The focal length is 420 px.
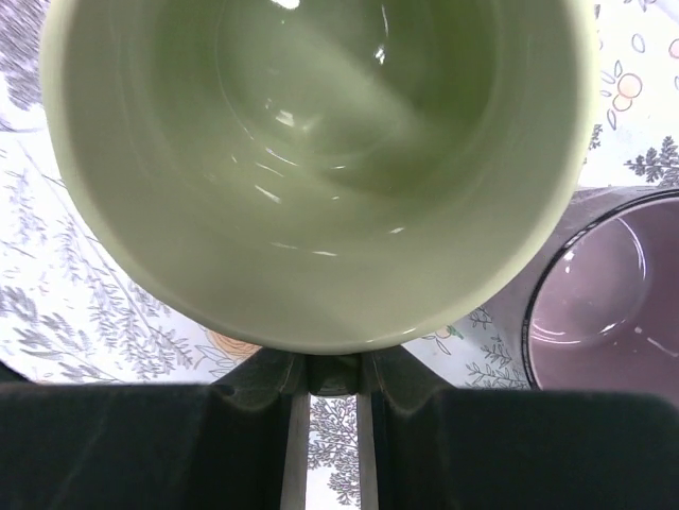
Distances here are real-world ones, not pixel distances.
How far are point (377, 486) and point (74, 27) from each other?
3.74 inches

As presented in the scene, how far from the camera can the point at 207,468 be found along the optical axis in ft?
0.12

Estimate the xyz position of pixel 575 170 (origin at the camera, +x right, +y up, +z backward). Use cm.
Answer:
(4.5, 1.7, -7.9)

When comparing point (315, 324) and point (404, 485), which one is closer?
point (404, 485)

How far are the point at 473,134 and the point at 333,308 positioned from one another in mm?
62

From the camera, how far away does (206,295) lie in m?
0.09

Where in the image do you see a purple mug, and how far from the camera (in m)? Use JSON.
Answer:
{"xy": [605, 288], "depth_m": 0.210}

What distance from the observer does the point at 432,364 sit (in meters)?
0.23

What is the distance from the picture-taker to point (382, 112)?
0.15 metres

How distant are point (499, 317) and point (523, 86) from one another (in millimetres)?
107

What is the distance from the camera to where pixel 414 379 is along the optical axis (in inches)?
3.24

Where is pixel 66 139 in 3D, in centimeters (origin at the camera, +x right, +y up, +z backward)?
(-5.2, 2.3, -7.8)

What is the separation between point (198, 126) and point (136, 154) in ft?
0.10

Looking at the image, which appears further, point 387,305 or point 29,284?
point 29,284

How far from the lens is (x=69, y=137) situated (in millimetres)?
78

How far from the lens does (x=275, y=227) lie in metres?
0.13

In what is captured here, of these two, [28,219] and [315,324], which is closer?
[315,324]

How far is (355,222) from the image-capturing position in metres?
0.13
